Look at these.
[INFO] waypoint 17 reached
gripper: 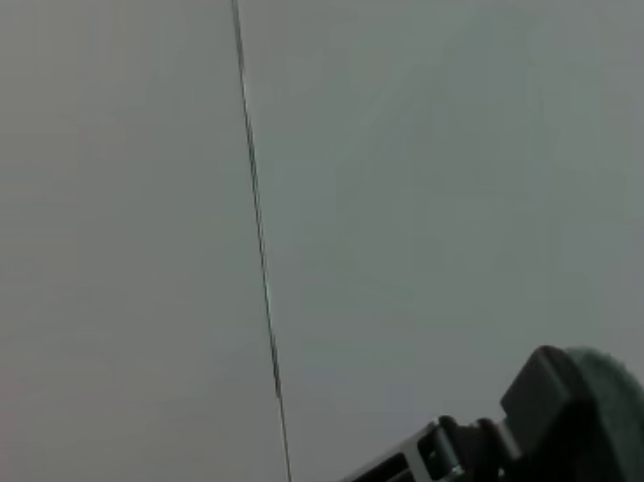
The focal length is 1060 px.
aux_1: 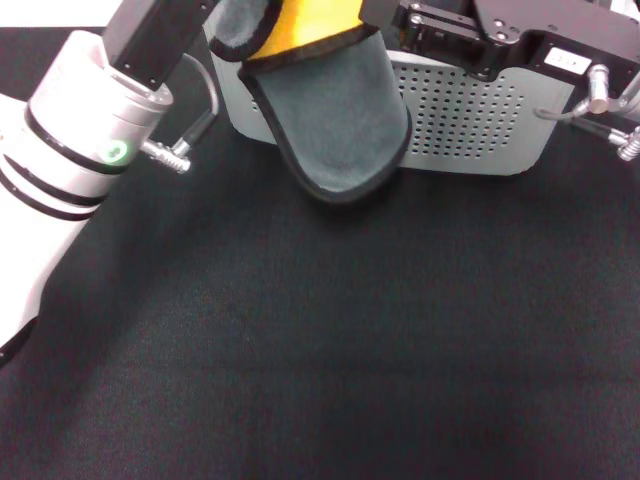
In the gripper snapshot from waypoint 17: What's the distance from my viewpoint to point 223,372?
0.696m
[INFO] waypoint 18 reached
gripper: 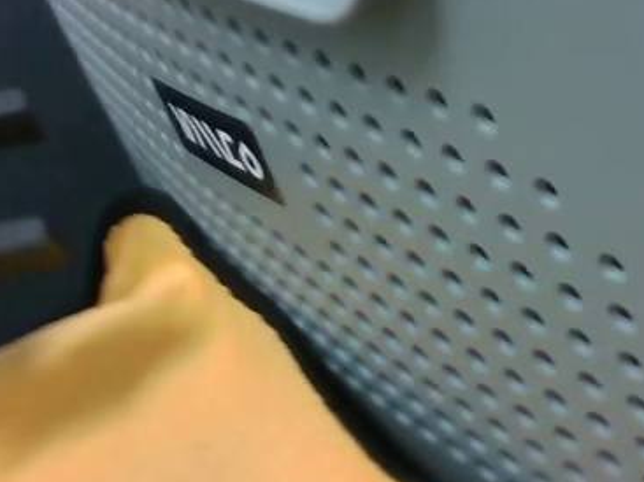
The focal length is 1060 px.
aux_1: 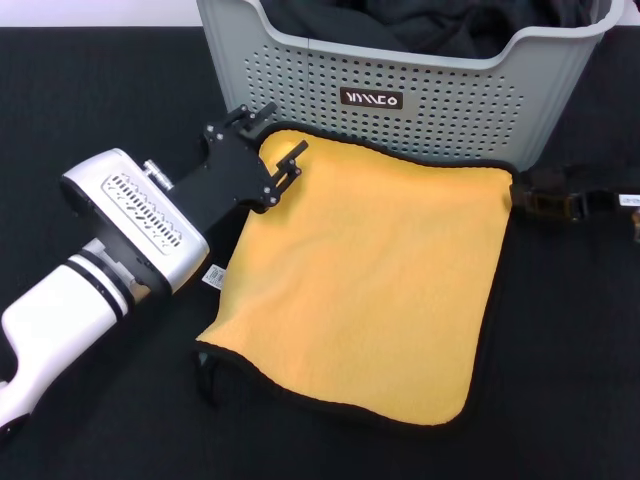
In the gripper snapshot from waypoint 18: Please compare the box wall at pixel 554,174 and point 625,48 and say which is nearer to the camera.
point 625,48
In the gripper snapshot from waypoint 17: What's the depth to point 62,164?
0.725m
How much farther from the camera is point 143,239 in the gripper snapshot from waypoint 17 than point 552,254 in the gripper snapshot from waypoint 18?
0.542m
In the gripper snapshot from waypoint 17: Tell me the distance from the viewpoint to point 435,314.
0.726m
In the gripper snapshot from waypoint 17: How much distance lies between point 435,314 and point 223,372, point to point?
0.148m
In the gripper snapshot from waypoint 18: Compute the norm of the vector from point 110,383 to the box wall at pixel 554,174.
0.193m
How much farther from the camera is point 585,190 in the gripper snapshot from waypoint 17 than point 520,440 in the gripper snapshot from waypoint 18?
0.555m
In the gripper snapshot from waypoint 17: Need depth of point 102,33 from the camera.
0.757m
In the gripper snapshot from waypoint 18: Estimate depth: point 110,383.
0.319m
